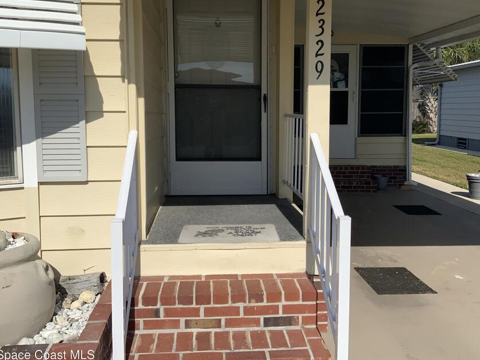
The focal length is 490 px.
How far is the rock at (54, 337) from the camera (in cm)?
220.1
